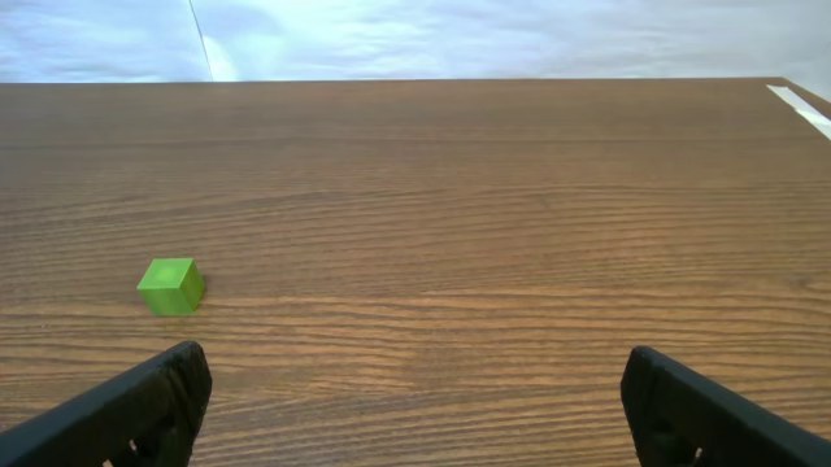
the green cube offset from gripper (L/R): 6 in left
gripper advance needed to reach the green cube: 6 in
